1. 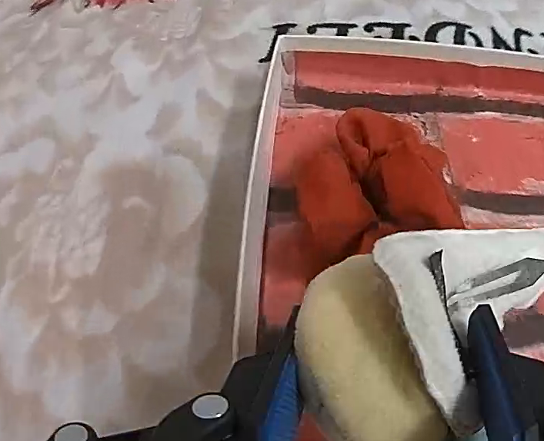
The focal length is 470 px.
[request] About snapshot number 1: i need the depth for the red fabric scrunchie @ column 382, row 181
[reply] 192 millimetres
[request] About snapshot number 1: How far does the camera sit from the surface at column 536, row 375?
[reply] 76 millimetres
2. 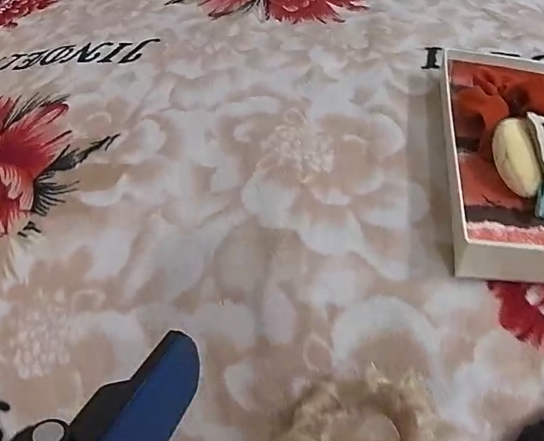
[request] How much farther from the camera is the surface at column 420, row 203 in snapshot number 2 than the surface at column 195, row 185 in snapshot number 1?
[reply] 52 millimetres
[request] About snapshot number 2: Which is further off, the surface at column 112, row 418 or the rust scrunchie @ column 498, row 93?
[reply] the rust scrunchie @ column 498, row 93
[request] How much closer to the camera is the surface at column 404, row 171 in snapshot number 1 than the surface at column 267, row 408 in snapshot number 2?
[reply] 45 millimetres
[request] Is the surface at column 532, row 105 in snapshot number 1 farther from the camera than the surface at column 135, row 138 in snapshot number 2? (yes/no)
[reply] no
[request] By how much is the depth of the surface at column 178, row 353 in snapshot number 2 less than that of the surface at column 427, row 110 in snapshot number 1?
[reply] 170 millimetres
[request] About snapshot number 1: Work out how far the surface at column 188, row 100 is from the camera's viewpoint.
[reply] 302 millimetres
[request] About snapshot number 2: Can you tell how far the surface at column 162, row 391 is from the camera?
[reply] 100 millimetres
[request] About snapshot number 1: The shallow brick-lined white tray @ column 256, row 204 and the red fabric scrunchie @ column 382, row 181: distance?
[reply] 60 millimetres
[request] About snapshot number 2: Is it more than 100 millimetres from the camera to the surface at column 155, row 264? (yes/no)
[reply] yes
